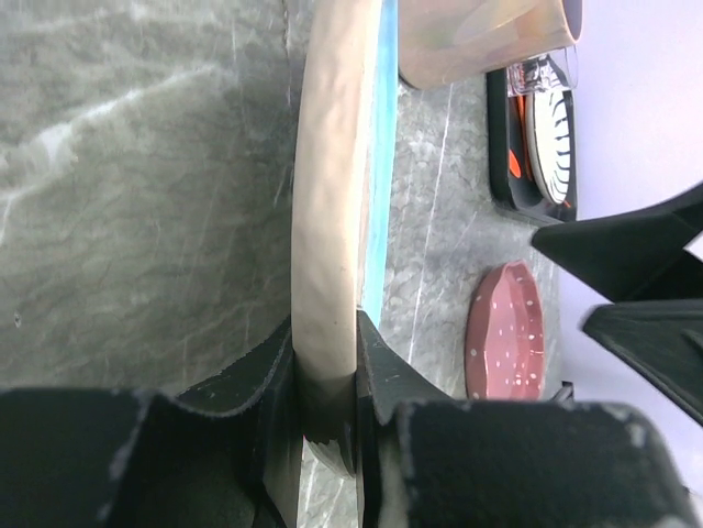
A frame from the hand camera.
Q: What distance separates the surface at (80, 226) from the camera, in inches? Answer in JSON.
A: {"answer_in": 6.0}
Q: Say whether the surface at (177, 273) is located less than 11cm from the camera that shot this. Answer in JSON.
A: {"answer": false}
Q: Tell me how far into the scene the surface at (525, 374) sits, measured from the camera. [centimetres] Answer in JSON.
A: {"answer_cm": 51.5}
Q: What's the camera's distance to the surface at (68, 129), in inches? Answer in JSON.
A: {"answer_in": 5.9}
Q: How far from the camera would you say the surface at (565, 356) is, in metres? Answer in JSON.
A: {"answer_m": 0.746}
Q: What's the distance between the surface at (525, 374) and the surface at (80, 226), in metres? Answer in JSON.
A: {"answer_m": 0.497}
